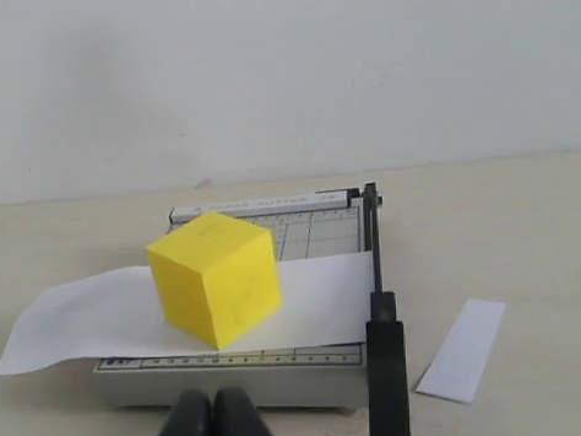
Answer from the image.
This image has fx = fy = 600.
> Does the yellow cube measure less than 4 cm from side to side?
no
